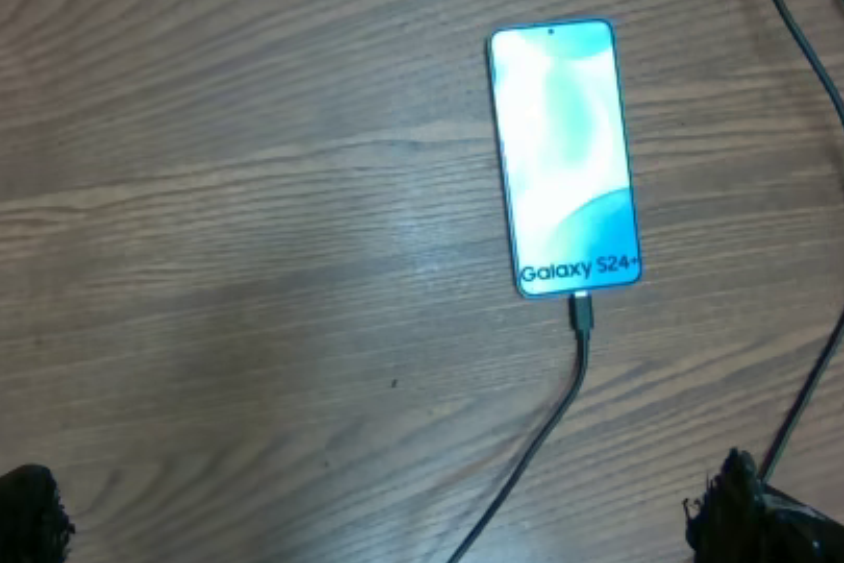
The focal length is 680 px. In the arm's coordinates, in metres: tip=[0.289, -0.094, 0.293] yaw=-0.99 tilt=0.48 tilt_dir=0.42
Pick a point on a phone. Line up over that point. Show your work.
Phone: at (551, 57)
Spot straight below the gripper: (348, 333)
Gap right in the picture ≈ 0.117 m
Gap up in the picture ≈ 0.162 m
Picture right, in the arm's axes = (cos(yaw), sin(yaw)) = (cos(-0.99), sin(-0.99)) = (0.549, -0.836)
Picture up, in the arm's axes = (-sin(yaw), cos(yaw)) = (0.836, 0.549)
Move = gap right * picture right + gap up * picture up = 0.117 * (0.549, -0.836) + 0.162 * (0.836, 0.549) = (0.200, -0.009) m
Target = tip + move = (0.289, -0.094) + (0.200, -0.009) = (0.489, -0.103) m
Distance to move = sqrt(0.200^2 + (-0.009)^2) = 0.200 m
Lined up already (within 0.02 m)? 0.200 >= 0.02, so no
